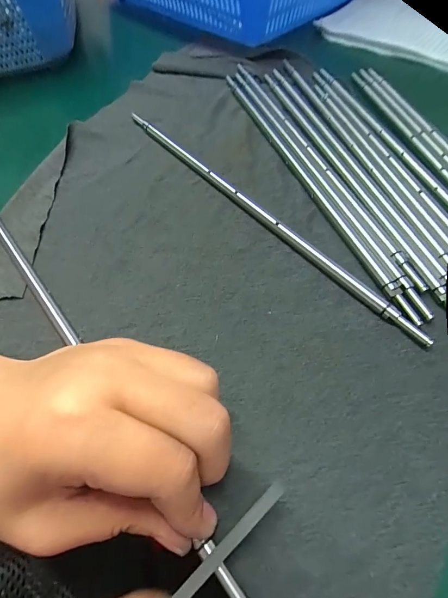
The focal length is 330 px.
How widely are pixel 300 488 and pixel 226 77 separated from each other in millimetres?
344

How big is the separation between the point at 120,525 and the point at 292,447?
0.247 feet

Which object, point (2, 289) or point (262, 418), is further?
point (2, 289)

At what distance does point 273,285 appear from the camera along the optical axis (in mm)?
193

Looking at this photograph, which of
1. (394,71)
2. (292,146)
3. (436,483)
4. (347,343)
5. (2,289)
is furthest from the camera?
(394,71)

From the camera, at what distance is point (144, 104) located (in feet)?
0.999

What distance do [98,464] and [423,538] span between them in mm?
126

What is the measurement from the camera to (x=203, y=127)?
0.282m

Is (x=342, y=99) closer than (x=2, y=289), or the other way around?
(x=2, y=289)

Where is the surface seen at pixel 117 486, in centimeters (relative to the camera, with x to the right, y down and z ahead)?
(-3.2, 5.7, 9.9)

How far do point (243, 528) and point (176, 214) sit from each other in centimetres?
18.4

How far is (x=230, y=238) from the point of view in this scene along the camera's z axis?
21.4 centimetres

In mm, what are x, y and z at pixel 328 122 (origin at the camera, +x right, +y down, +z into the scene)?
(81, -136, 254)

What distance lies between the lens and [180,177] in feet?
0.812

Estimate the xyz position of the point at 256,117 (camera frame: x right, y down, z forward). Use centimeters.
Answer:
(2.7, -15.0, 27.1)

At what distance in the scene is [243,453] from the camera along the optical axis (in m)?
0.147

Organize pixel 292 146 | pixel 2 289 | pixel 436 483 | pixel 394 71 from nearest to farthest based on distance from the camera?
pixel 436 483
pixel 2 289
pixel 292 146
pixel 394 71

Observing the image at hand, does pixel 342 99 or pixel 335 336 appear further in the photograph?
pixel 342 99

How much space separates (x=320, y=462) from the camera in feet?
0.469

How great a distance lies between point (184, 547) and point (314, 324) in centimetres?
11.6

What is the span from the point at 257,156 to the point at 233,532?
24.1 cm

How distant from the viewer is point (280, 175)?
0.787ft

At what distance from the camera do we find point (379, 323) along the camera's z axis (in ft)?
0.576
